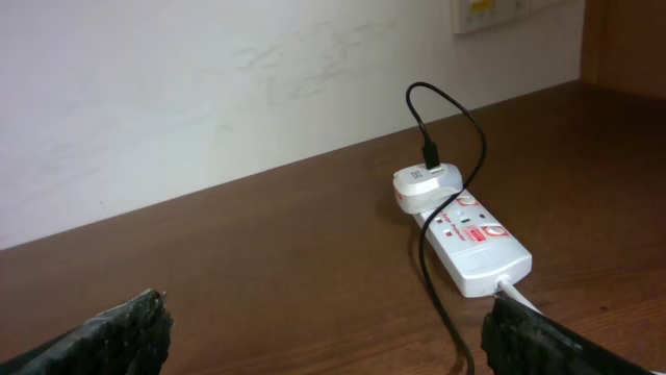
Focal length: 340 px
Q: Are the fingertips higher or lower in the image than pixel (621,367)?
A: Higher.
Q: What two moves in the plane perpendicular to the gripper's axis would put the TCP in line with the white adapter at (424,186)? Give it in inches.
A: Right: 3.8 inches, then down: 3.0 inches.
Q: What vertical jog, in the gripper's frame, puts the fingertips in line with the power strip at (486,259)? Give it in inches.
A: Down: 4.1 inches.
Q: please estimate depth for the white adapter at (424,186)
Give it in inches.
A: 13.9 inches.
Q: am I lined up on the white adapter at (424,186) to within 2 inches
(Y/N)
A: N.
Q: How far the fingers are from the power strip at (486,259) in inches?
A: 9.3 inches.
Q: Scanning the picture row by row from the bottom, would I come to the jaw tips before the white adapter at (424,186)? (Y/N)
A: Y.
